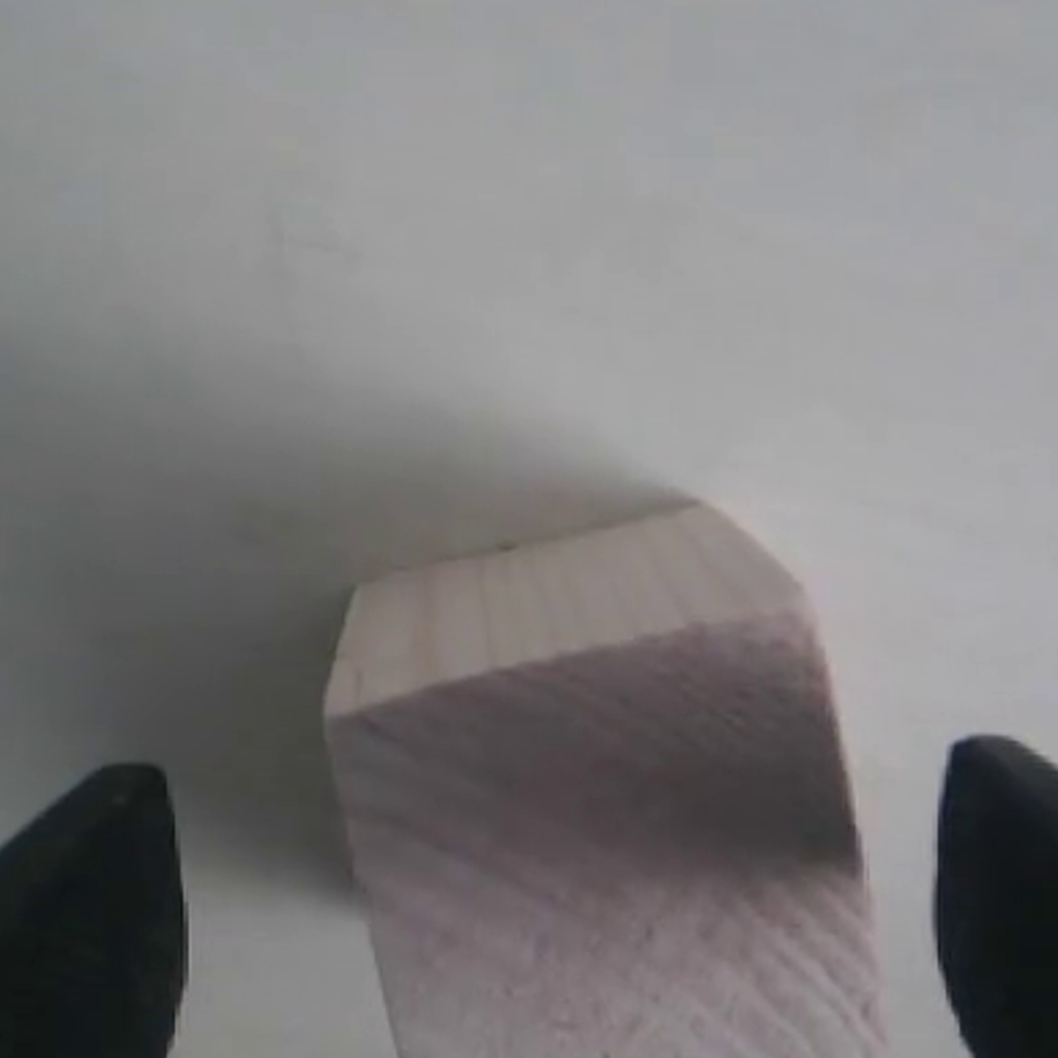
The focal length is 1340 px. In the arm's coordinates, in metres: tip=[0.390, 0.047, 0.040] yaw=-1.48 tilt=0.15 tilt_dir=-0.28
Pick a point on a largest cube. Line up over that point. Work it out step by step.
Largest cube: at (583, 728)
Going straight down, the gripper lands at: (548, 835)
Gap right in the picture ≈ 0.003 m
Gap up in the picture ≈ 0.010 m
Picture right, in the arm's axes = (cos(yaw), sin(yaw)) = (cos(-1.48), sin(-1.48)) = (0.091, -0.996)
Picture up, in the arm's axes = (-sin(yaw), cos(yaw)) = (0.996, 0.091)
Move = gap right × picture right + gap up × picture up = 0.003 × (0.091, -0.996) + 0.010 × (0.996, 0.091) = (0.010, -0.002) m
New position = tip + move = (0.390, 0.047) + (0.010, -0.002) = (0.400, 0.045) m
Length of the move = √(0.010² + (-0.002)²) = 0.010 m
Lined up to begin with (within 0.02 m)? 0.010 < 0.02, so yes
